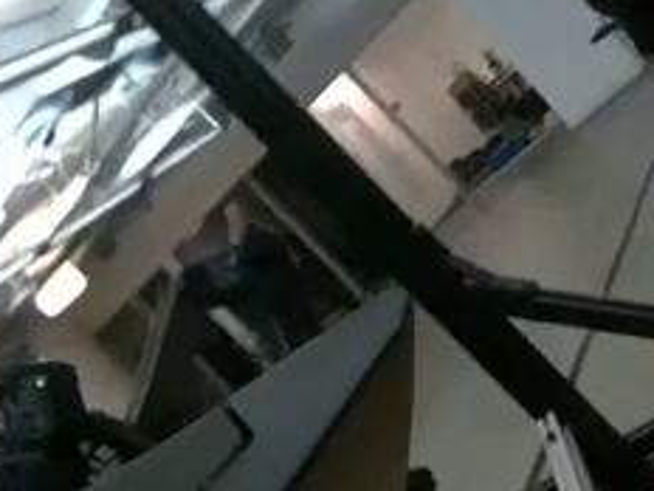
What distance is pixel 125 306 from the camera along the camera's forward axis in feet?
16.46

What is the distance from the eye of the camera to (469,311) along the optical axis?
731mm

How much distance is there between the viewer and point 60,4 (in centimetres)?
428.3

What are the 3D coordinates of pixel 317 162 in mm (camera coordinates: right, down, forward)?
(-5, -66, 726)

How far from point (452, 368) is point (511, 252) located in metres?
0.85

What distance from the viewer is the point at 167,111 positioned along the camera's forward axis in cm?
478.3

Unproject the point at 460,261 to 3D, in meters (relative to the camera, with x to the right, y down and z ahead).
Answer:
(0.109, 0.012, 0.733)

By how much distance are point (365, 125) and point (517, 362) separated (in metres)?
4.26

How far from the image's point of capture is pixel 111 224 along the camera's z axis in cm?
492.9

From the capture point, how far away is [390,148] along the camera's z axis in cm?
492.3

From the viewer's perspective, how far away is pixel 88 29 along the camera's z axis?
4278 mm

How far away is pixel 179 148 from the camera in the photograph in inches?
191.31

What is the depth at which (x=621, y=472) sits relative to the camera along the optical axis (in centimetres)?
74.4

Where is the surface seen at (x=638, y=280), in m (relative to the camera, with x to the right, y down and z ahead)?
(1.263, 0.145, 3.578)

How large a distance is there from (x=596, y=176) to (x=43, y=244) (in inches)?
115.05

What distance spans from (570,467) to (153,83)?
4.27 m

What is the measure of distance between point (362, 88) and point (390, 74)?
175 mm
